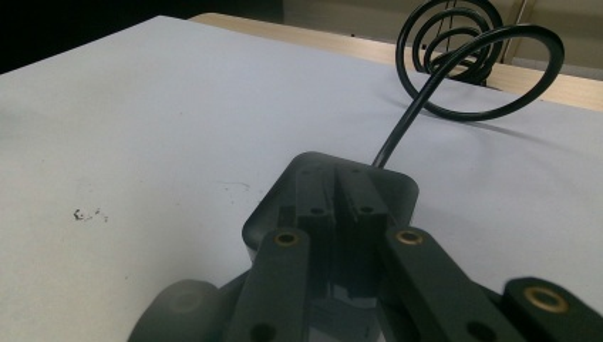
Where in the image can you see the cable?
[461,73]

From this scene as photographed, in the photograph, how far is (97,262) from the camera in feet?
0.608

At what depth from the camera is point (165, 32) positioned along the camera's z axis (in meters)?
0.481

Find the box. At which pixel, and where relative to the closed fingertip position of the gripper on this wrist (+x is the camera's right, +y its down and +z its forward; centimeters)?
(268,214), offset (-2.2, 1.1, 1.1)

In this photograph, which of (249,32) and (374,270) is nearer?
(374,270)

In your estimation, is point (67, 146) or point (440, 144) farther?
point (67, 146)

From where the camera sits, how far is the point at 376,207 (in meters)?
0.081

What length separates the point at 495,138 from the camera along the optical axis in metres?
0.231

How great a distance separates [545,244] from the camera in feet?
0.548

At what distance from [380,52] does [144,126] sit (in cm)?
29.2

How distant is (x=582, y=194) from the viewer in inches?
7.37

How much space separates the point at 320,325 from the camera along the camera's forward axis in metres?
0.122

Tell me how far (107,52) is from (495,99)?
1.628ft

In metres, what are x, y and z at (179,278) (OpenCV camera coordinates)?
(-0.068, 0.060, 0.172)

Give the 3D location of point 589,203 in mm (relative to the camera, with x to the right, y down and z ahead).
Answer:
(171, 19, 182)

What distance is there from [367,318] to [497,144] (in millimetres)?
196

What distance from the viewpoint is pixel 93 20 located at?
698mm

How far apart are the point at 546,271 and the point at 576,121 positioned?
0.149 m

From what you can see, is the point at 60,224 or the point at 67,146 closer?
the point at 60,224
